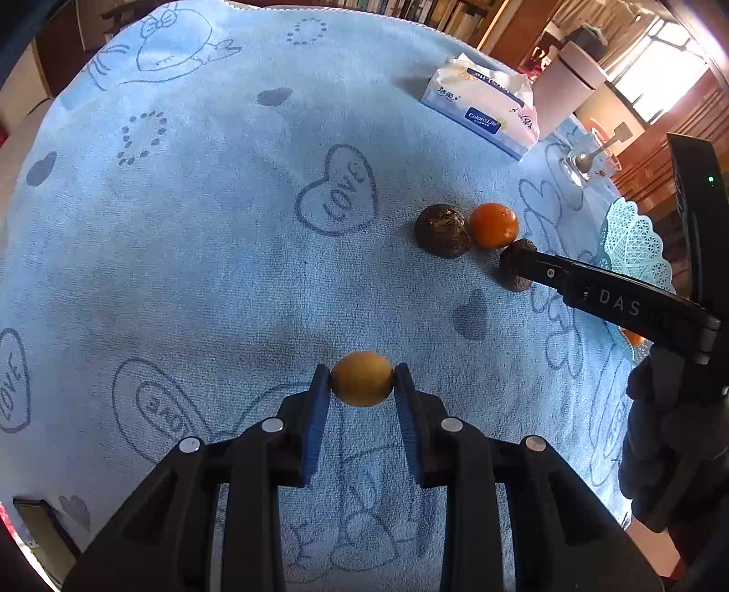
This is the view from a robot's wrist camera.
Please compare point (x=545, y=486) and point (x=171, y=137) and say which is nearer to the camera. point (x=545, y=486)
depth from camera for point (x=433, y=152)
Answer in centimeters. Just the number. 21.5
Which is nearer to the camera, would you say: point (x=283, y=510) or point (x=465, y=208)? point (x=283, y=510)
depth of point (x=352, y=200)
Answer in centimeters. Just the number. 18.4
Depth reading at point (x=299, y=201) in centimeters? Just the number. 17.4
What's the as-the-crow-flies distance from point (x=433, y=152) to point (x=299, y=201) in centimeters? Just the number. 12.8
